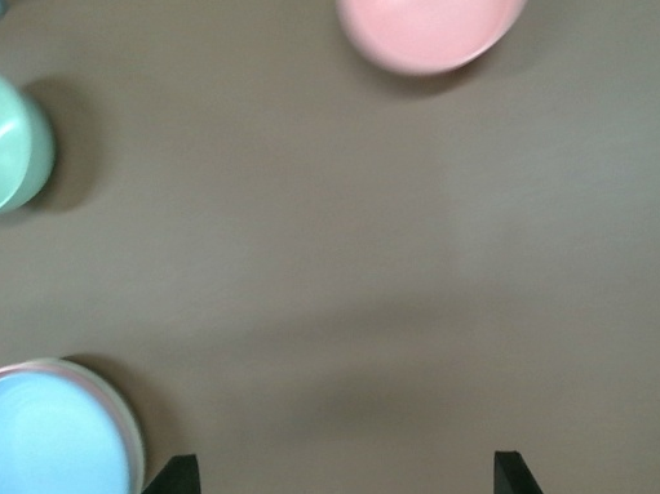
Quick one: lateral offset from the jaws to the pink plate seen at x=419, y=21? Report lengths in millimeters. Right 45 mm.
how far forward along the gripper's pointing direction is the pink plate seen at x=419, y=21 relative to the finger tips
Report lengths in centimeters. Approximately 27.6 cm.
